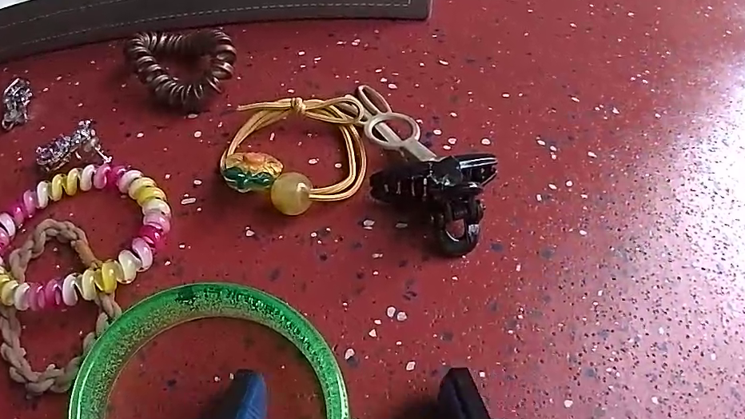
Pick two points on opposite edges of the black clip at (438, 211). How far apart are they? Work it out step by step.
Actual size ≈ 2.9 cm
Edge pixels: (431, 160), (445, 255)
Size in the image = √((445 - 431)² + (255 - 160)²) = 96 px
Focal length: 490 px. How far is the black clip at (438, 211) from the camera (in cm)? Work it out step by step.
Distance from the camera = focal length · actual size / size in the image = 490 · 2.9 / 96 = 14.8 cm
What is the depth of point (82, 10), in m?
0.20
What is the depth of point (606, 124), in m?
0.18
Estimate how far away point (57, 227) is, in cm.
14.9
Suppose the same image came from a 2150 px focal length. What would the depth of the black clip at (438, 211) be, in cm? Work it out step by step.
Distance from the camera = focal length · actual size / size in the image = 2150 · 2.9 / 96 = 64.9 cm
